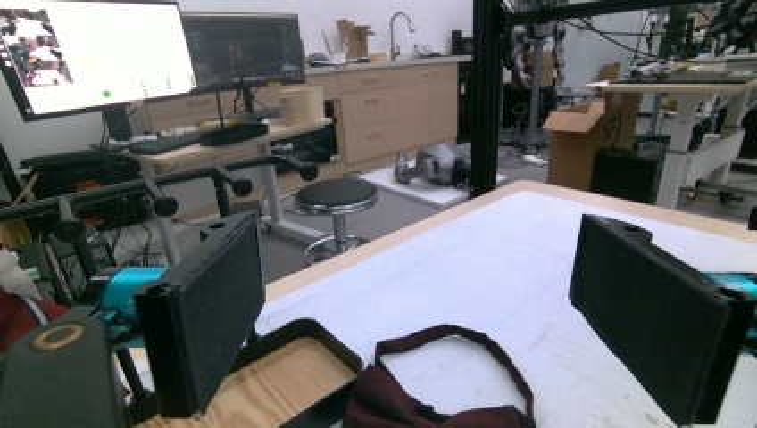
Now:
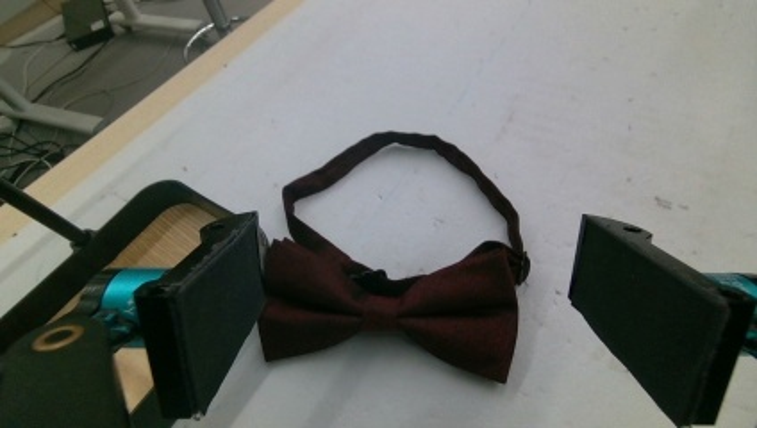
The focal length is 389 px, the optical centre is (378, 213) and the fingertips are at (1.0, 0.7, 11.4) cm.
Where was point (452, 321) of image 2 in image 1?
out of view
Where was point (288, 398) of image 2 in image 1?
out of view
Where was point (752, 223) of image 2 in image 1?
out of view
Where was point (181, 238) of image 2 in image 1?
[304, 356]
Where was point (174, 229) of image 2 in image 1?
[301, 350]
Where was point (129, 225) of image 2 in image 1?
[277, 339]
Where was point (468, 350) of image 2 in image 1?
out of view
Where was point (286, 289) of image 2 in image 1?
[368, 398]
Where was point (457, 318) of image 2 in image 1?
out of view
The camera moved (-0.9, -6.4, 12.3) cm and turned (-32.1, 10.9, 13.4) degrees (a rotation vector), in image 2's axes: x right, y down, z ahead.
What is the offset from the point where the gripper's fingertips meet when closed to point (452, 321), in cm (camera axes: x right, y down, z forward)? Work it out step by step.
Match in image 1: out of view, so can't triangulate
Depth by eye ≈ 17.0 cm
Right of the camera = (x - centre x) * depth / focal length = (452 - 378) * 17.0 / 389 = 3.2 cm
Down from the camera = (y - centre y) * depth / focal length = (321 - 213) * 17.0 / 389 = 4.7 cm
From the fingertips = (right, down, depth) - fingertips = (3.2, 4.7, 17.0) - (1.0, 0.7, 11.4) = (2.2, 4.0, 5.6) cm
Would the fingertips close on that exact spot? no
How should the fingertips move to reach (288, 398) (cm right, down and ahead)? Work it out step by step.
Match in image 1: out of view, so can't triangulate
Depth by eye ≈ 18.0 cm
Right of the camera = (x - centre x) * depth / focal length = (288 - 378) * 18.0 / 389 = -4.2 cm
Down from the camera = (y - centre y) * depth / focal length = (398 - 213) * 18.0 / 389 = 8.6 cm
From the fingertips = (right, down, depth) - fingertips = (-4.2, 8.6, 18.0) - (1.0, 0.7, 11.4) = (-5.2, 7.9, 6.6) cm
Would the fingertips close on that exact spot? no
